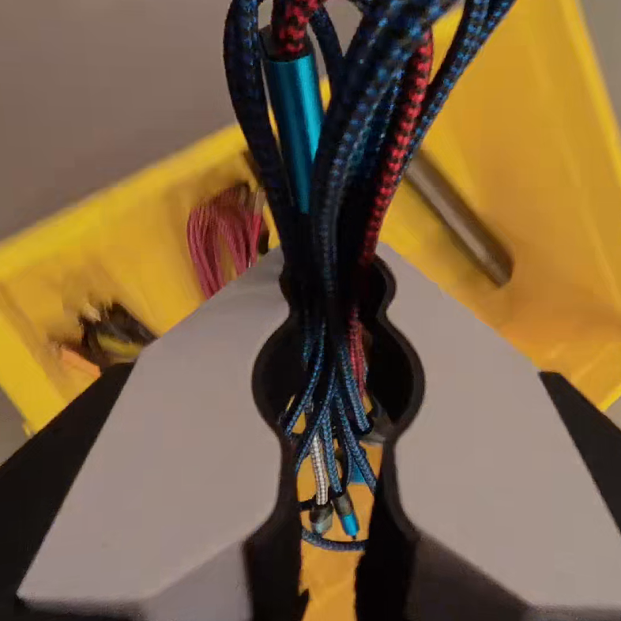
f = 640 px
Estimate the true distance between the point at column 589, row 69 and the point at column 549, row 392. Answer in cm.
approximately 26.4 cm
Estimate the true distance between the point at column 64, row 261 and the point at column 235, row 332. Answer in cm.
approximately 22.4 cm
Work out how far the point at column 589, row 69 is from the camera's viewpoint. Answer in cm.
approximately 29.8 cm
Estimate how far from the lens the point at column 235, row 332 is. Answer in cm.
approximately 10.2 cm
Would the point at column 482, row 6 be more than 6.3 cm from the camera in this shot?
yes
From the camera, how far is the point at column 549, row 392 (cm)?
approximately 8.9 cm
